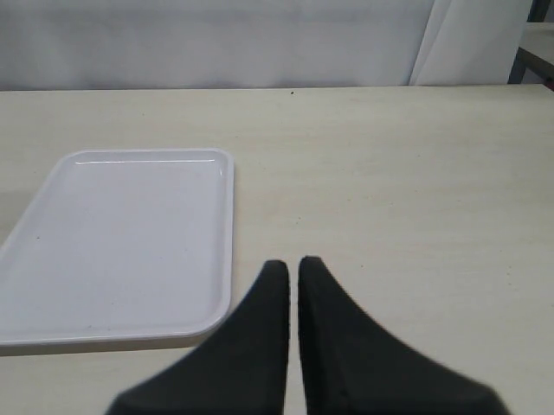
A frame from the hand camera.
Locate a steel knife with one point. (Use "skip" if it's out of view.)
skip
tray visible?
Yes.
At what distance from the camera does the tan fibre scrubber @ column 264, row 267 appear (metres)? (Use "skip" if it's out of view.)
skip
